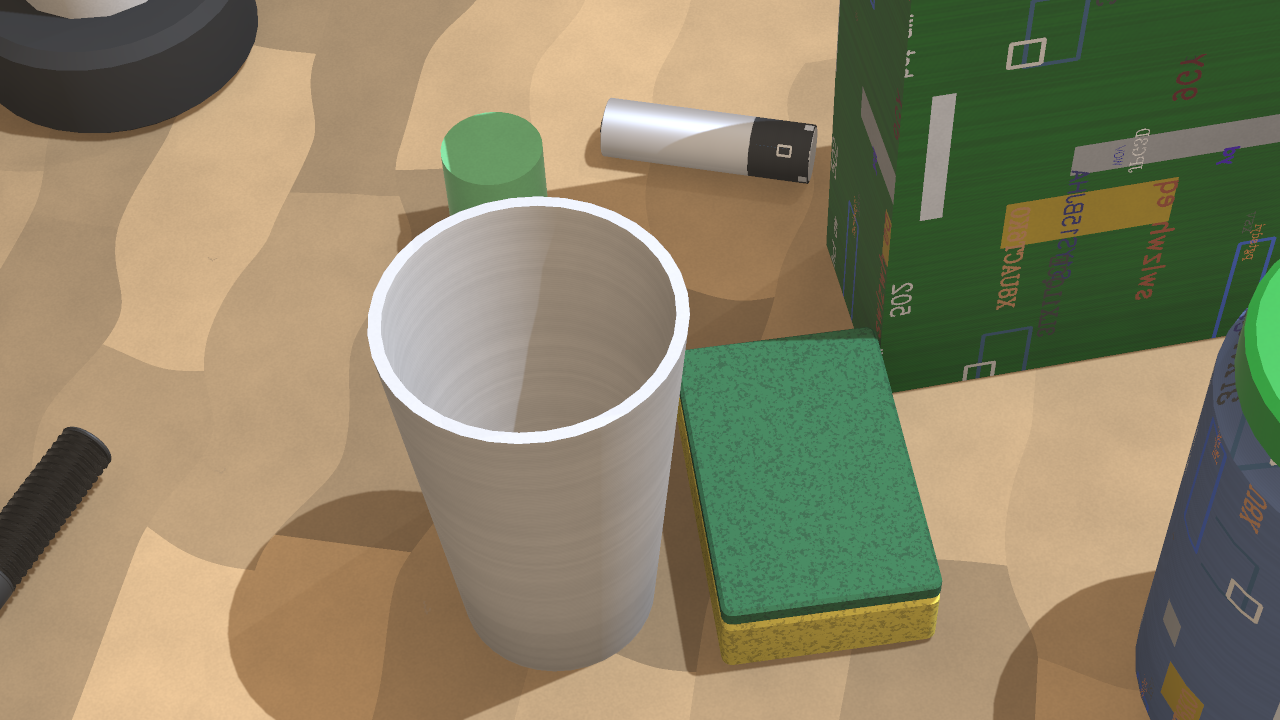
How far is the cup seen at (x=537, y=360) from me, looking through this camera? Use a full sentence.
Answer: In this image, the depth of the cup seen at (x=537, y=360) is roughly 0.533 metres.
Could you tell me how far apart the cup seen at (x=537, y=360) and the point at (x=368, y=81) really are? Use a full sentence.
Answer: The point at (x=368, y=81) lies at a distance from the cup seen at (x=537, y=360) of about 0.191 metres.
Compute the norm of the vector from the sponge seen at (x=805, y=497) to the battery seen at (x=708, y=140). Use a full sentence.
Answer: The 3D distance between the sponge seen at (x=805, y=497) and the battery seen at (x=708, y=140) comes to 0.143 metres.
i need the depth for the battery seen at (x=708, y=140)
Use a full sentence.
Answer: Along the camera's viewing axis, the battery seen at (x=708, y=140) is 0.645 metres out.
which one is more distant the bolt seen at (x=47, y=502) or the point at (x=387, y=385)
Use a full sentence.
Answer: Between the bolt seen at (x=47, y=502) and the point at (x=387, y=385), the greater distance from the camera belongs to the bolt seen at (x=47, y=502).
